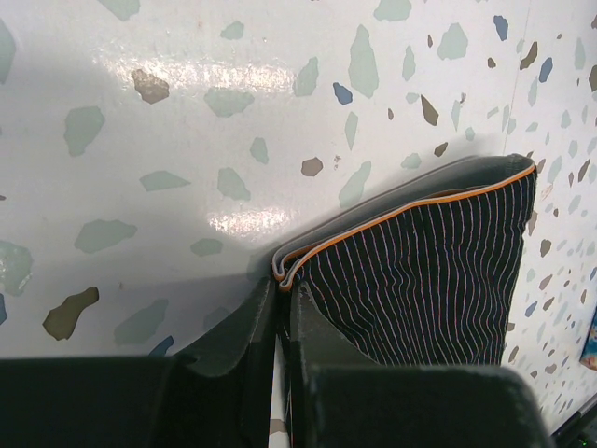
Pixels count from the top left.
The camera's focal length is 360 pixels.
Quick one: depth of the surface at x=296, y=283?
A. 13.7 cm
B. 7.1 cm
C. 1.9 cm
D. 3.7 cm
A
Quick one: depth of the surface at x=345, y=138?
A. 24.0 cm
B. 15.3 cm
B
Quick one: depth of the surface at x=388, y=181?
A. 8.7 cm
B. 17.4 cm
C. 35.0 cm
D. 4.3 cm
B
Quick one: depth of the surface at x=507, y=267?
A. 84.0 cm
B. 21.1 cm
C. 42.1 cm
B
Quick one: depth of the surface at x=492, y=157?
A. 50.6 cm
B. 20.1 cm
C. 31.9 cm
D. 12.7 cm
B
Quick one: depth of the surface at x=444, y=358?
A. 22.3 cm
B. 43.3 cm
A
